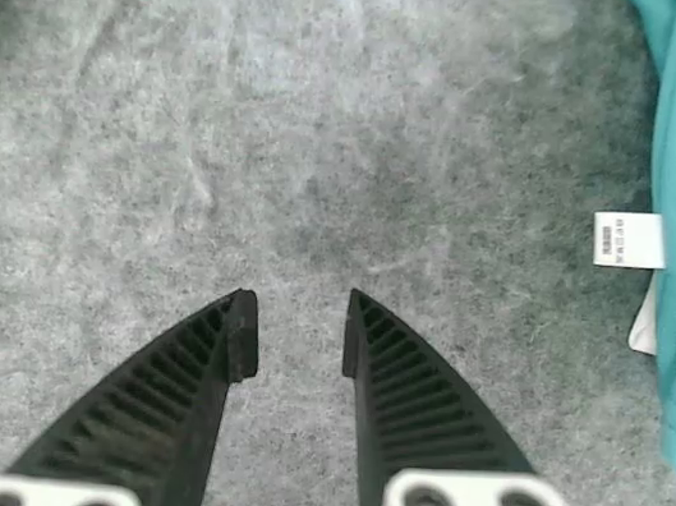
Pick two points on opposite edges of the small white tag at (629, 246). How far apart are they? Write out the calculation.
Physical span ≈ 1.3 cm
Edges: (629, 212), (629, 267)
Apparent span = 267 − 212 = 55 px
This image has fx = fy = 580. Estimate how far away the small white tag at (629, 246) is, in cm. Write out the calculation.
Distance = focal length × physical span ÷ apparent span = 580 × 1.3 ÷ 55 = 13.7 cm
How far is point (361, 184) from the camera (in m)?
0.15
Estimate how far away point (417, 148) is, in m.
0.15
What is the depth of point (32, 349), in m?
0.15
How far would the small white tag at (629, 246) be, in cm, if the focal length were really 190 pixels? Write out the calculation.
Distance = focal length × physical span ÷ apparent span = 190 × 1.3 ÷ 55 = 4.5 cm
